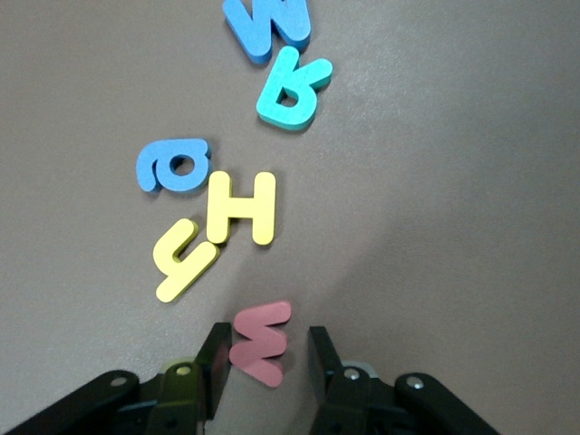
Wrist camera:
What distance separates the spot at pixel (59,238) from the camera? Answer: About 0.165 metres
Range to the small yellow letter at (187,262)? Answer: About 0.153 metres
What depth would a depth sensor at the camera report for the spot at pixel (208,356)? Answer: About 0.128 metres
